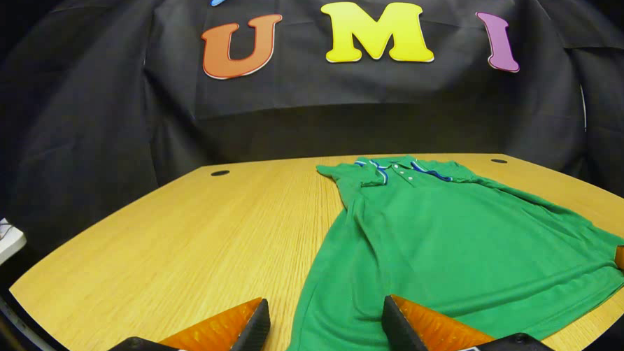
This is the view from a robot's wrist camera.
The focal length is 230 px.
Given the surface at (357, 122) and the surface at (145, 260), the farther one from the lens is the surface at (357, 122).
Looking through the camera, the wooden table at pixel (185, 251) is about 8.7 in away.
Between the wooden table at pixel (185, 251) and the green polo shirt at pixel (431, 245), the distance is 11.0 in.
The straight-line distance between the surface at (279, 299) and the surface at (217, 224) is 7.1 in.
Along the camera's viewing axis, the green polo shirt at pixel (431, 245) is 8.0 in out.
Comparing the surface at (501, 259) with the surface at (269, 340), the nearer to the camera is the surface at (269, 340).
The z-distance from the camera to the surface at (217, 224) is 11.5 in.
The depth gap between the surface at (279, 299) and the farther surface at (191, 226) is 5.4 in.
